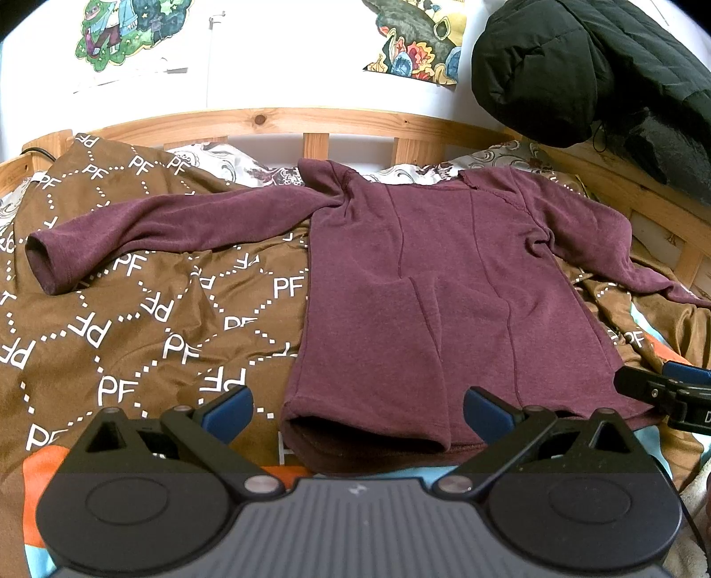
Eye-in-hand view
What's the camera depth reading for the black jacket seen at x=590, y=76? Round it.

31 centimeters

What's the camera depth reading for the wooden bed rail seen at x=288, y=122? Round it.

50 centimeters

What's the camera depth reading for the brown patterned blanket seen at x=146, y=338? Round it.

23 centimeters

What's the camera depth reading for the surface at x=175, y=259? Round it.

31 centimeters

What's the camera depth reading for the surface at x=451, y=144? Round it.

63 centimeters

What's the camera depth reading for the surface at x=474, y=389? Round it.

13 centimeters

